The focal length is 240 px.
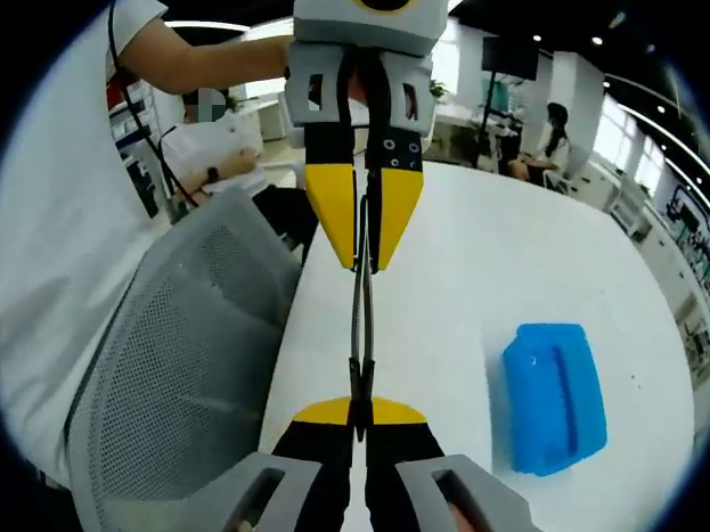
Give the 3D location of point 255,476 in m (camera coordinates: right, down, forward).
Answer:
(-0.027, 0.054, 0.041)

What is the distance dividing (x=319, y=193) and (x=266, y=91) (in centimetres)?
490.3

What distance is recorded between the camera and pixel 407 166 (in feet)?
0.333

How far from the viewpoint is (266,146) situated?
353.3 centimetres

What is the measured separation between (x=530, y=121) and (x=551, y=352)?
231.7 cm

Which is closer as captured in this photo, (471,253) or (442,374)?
(442,374)

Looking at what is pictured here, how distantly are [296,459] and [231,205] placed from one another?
0.280m

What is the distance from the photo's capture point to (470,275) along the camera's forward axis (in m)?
0.333

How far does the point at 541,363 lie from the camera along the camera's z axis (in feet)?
0.720

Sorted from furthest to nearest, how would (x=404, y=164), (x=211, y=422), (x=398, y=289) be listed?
(x=398, y=289)
(x=211, y=422)
(x=404, y=164)

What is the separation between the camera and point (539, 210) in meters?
0.498

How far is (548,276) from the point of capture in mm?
330

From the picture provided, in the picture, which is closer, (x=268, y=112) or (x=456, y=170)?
(x=456, y=170)

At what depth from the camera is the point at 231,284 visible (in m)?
0.265

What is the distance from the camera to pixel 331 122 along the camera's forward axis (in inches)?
3.75

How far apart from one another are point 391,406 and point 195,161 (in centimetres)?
90.7

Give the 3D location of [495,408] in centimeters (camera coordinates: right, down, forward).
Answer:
(15.2, 15.1, 19.5)
